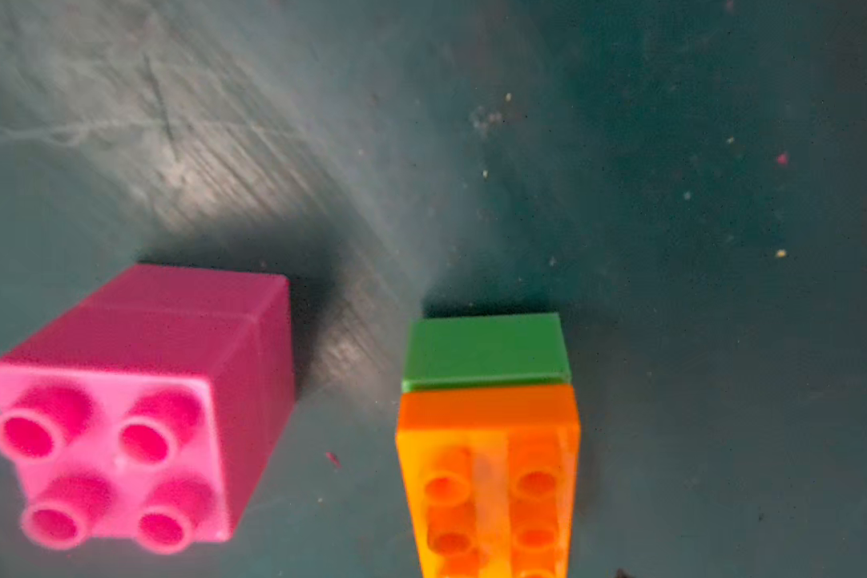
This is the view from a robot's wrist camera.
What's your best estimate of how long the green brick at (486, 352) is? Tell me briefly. Best guess, 33 millimeters.
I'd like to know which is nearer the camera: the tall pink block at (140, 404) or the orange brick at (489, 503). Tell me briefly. Going with the tall pink block.
